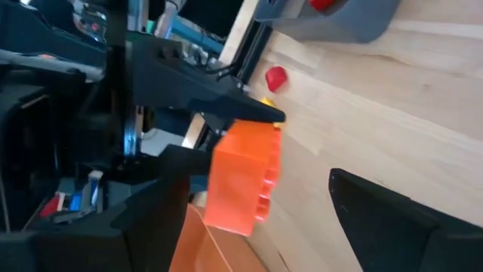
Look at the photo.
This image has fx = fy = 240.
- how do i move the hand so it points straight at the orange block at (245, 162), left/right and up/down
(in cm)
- 0.8 centimeters to the left, then 1.2 centimeters up
